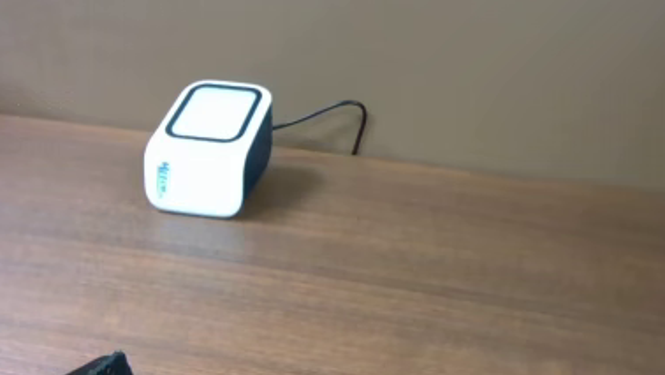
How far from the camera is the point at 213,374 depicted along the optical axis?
352mm

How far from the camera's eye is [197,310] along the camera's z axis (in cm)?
40.4

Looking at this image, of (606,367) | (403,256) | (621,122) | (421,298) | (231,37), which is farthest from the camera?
(231,37)

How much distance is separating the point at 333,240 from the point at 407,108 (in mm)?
199

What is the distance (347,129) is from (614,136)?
0.289 m

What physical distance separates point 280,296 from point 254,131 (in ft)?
0.544

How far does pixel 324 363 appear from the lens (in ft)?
1.178

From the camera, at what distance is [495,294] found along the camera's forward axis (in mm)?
417

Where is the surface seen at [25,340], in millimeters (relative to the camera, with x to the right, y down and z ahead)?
(-187, 95, 381)

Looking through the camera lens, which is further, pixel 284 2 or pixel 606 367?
pixel 284 2

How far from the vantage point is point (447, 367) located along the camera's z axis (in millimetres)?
354

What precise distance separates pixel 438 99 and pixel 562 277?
24.2 centimetres

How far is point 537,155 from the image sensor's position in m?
0.597

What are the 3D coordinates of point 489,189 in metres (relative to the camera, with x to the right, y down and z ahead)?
(0.164, 0.002, 0.575)

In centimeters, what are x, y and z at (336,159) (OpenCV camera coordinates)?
(0.7, -3.1, 63.7)

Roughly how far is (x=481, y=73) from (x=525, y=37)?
0.185 ft

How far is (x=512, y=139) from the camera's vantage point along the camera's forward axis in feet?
1.959

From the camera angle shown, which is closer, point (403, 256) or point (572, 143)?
point (403, 256)

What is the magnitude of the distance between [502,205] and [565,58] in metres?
0.161

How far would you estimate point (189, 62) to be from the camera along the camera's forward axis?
2.166 feet

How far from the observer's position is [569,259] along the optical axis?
461 millimetres

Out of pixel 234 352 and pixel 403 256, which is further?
pixel 403 256

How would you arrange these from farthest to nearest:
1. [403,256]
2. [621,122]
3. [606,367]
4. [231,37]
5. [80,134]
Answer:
[80,134], [231,37], [621,122], [403,256], [606,367]
